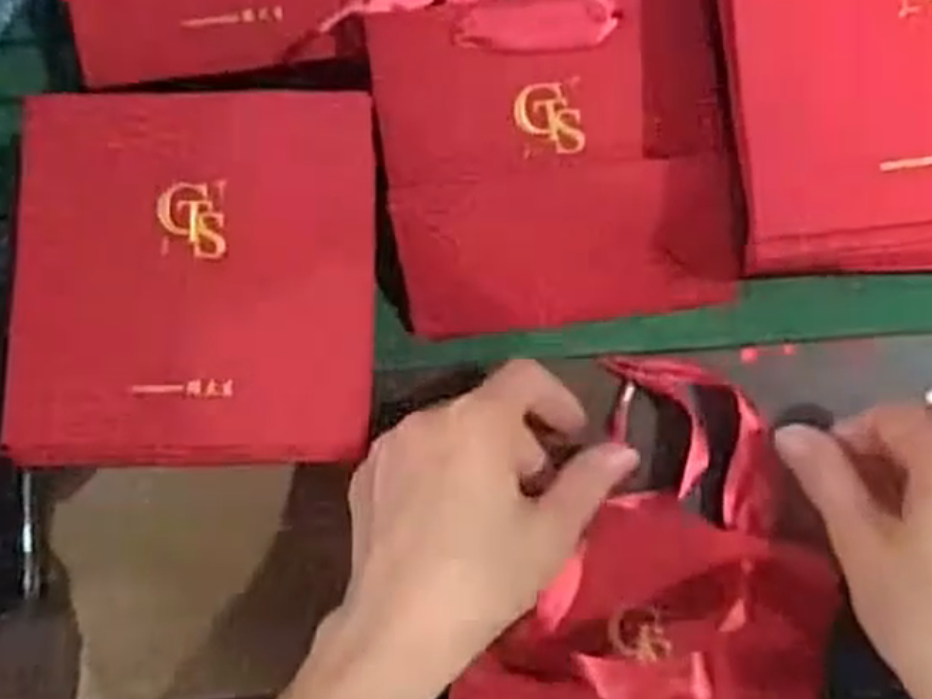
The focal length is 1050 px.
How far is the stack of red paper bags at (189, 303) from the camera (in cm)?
42.4
